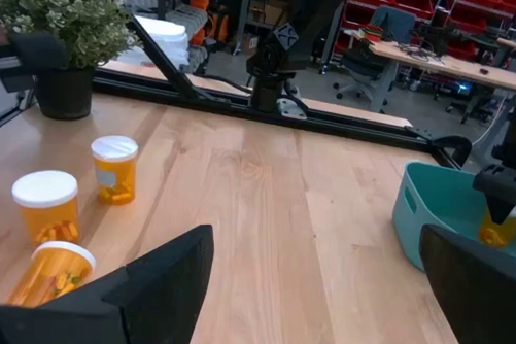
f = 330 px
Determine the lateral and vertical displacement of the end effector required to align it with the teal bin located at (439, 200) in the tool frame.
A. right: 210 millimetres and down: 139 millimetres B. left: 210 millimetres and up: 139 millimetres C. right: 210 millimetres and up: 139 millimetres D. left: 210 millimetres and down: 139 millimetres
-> A
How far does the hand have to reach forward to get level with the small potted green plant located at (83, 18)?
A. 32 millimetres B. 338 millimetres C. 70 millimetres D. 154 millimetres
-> B
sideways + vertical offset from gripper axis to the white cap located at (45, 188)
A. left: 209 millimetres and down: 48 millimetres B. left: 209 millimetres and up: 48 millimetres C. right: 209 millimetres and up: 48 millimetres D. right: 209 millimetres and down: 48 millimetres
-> A
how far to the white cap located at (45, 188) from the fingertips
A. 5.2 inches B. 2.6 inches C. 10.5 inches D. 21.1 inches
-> C
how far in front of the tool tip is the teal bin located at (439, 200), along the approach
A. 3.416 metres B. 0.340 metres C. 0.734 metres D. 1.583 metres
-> B
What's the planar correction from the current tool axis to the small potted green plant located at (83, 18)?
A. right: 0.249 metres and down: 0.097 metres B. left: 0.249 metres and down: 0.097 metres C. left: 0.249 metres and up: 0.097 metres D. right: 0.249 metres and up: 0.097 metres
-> C
